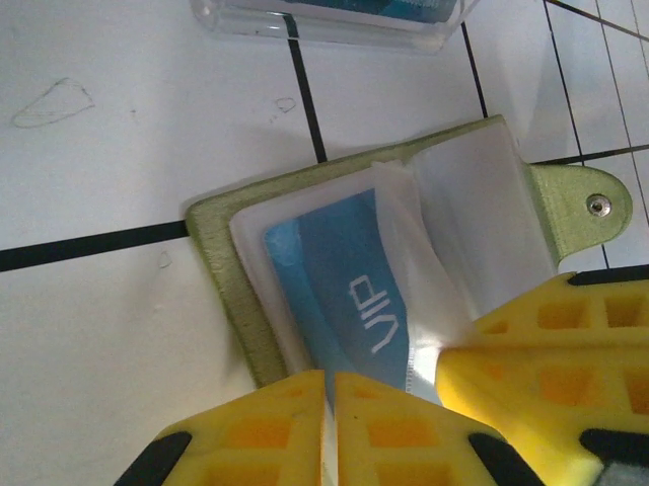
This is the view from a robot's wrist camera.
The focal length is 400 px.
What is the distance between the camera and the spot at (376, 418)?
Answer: 0.070m
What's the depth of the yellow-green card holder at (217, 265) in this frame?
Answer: 0.095m
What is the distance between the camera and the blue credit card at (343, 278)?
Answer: 0.110m
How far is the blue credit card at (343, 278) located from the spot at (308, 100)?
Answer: 0.054m
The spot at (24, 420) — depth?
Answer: 0.071m
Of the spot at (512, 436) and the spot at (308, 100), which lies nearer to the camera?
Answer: the spot at (512, 436)
